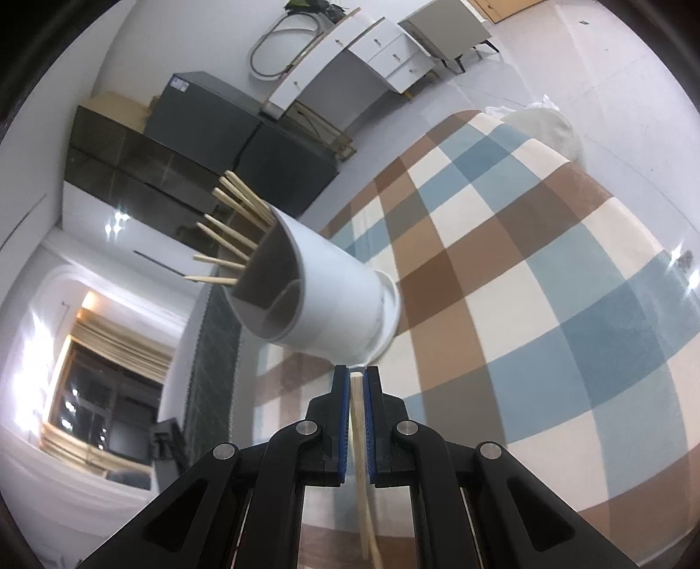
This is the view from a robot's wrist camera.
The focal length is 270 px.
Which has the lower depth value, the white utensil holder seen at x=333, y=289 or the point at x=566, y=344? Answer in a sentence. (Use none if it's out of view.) Depth-wise, of the white utensil holder seen at x=333, y=289 and the point at x=566, y=344, the nearer is the point at x=566, y=344.
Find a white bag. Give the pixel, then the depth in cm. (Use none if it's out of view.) x=547, y=123, 36.0 centimetres
